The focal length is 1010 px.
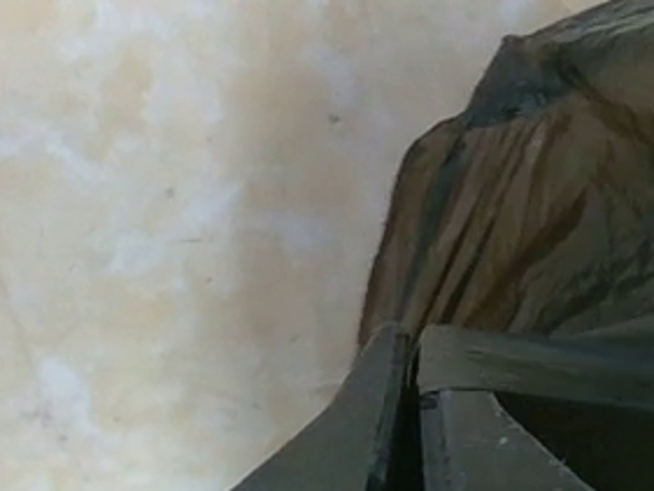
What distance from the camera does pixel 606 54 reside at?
0.699 feet

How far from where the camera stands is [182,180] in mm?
324

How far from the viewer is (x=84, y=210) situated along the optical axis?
1.021ft

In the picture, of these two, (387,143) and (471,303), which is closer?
(471,303)

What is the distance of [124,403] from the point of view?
31.1 centimetres

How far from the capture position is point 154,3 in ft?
1.07

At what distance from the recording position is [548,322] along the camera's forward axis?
204 millimetres

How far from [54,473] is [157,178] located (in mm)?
93

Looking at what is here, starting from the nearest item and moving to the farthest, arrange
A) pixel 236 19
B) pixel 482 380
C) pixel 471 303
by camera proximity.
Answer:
pixel 482 380 < pixel 471 303 < pixel 236 19

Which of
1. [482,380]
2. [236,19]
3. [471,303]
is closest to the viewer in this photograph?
[482,380]

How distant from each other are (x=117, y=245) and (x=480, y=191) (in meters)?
0.13

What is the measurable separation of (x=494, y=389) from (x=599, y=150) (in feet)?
0.32

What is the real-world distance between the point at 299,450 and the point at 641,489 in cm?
5.2

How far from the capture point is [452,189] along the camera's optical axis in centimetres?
24.3

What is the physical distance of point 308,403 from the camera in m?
0.34

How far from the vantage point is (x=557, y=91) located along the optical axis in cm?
22.5

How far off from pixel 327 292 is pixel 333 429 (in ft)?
0.78

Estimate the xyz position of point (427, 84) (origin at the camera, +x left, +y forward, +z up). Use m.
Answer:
(-0.037, 0.365, 0.059)

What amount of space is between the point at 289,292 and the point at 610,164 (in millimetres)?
152

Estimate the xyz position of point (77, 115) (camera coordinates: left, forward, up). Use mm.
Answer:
(75, 313, 40)

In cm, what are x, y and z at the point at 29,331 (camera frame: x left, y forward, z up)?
(8.6, 30.2, -2.5)

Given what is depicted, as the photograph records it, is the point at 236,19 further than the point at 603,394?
Yes

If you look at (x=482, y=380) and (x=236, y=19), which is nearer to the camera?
(x=482, y=380)
